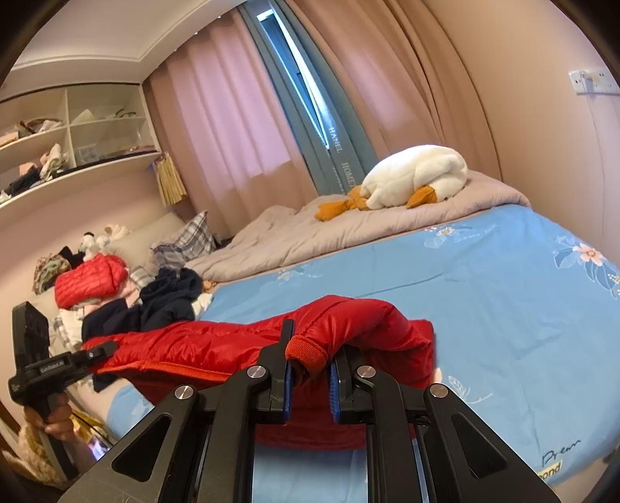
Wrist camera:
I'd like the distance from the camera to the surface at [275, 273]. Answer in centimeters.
Roughly 96 centimeters.

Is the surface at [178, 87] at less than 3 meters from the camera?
Yes.

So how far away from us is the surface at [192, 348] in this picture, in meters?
Roughly 0.14 meters.

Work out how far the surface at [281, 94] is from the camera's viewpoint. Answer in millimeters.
Roughly 1264 millimeters.

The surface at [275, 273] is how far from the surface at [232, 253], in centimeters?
Roughly 42 centimeters.

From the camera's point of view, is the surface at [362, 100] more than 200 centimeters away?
No.

